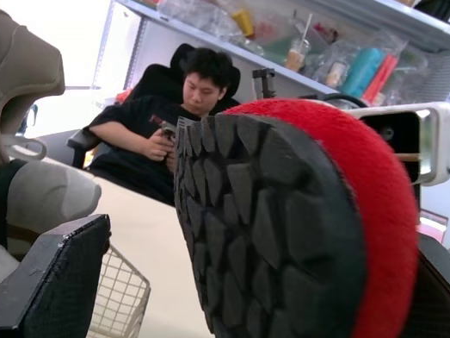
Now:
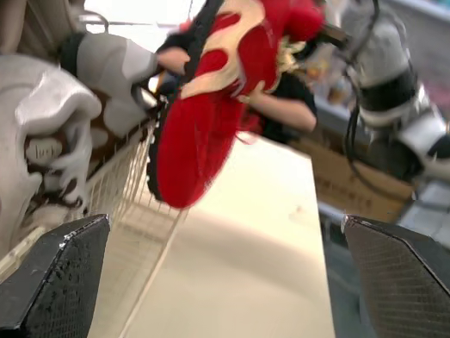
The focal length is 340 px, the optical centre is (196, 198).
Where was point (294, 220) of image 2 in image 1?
hidden
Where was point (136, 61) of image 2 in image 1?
[78, 199]
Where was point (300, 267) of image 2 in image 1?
out of view
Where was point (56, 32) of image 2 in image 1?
out of view
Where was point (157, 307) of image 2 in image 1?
out of view
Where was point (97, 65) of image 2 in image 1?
[32, 205]
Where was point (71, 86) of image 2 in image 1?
out of view
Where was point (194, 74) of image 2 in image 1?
moved
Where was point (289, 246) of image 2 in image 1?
out of view
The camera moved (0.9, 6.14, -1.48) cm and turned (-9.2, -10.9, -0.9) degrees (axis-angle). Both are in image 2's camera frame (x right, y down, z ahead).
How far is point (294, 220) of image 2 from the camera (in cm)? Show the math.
Match in image 1: hidden, so can't triangulate
Depth ≈ 56.0 cm
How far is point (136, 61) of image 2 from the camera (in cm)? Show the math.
Match in image 1: (78, 199)
Lens distortion: small
Corrected for the turn = (78, 199) rotated by (9.2, 10.9, 0.9) degrees = (146, 144)
Parallax in y = 144 − 61 = 83 px
Pixels from centre = 144 − 198 = -54 px
Depth = (focal length × move down − pixels from centre × move ahead) / parallax = (340 × 6.14 − (-54) × (-1.48)) / 83 = (2087.6 − 79.92) / 83 = 2007.68 / 83 = 24.2 cm
